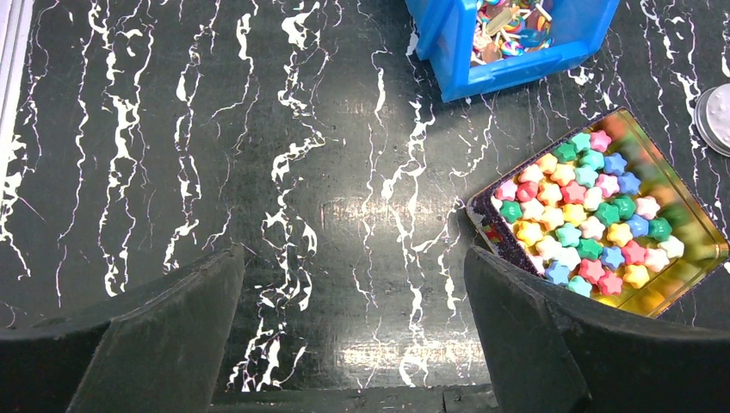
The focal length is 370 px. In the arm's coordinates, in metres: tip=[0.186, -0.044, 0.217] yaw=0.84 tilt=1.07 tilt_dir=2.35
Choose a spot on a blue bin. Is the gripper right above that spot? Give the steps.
Blue bin: at (444, 17)
Spot straight below the gripper: (333, 269)
Gap right in the picture ≈ 0.087 m
Gap up in the picture ≈ 0.207 m
Picture right, in the arm's axes = (cos(yaw), sin(yaw)) = (cos(0.84), sin(0.84)) = (0.667, 0.745)
Picture up, in the arm's axes = (-sin(yaw), cos(yaw)) = (-0.745, 0.667)
Move = gap right × picture right + gap up × picture up = 0.087 × (0.667, 0.745) + 0.207 × (-0.745, 0.667) = (-0.096, 0.203) m
Target = tip + move = (0.186, -0.044) + (-0.096, 0.203) = (0.090, 0.159) m
Distance to move = √((-0.096)² + 0.203²) = 0.225 m
Lined up (within 0.02 m)? 0.225 ≥ 0.02, so no
